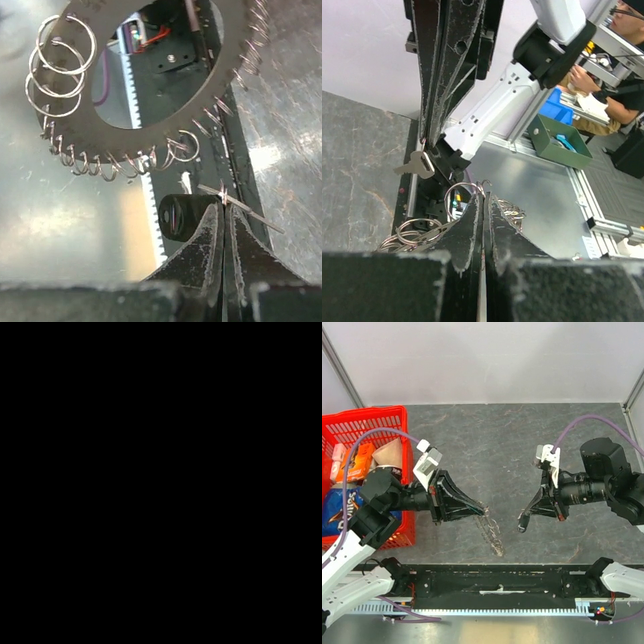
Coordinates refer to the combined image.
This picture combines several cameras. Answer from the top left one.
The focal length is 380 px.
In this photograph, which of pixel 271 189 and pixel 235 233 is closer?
pixel 235 233

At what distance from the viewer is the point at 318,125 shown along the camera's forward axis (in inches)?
17.91

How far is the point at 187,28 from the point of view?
1.832 feet

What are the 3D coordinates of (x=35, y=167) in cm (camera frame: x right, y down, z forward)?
(-19.0, 1.1, 63.1)

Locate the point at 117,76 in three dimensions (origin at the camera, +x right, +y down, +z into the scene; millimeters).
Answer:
(-62, -129, 600)

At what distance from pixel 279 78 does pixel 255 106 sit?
4.9 cm

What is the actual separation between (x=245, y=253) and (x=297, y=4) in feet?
1.653

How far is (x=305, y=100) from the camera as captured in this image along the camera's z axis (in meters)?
0.469

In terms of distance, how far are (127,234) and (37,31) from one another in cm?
39.3

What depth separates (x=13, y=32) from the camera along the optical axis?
717 millimetres

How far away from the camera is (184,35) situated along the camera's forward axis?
557 mm

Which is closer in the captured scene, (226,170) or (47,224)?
(226,170)

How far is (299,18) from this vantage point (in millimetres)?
496

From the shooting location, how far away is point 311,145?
454 mm

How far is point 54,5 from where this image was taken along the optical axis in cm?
69.1

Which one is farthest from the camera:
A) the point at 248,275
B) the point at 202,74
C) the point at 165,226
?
the point at 202,74

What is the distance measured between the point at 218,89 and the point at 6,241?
0.497 metres
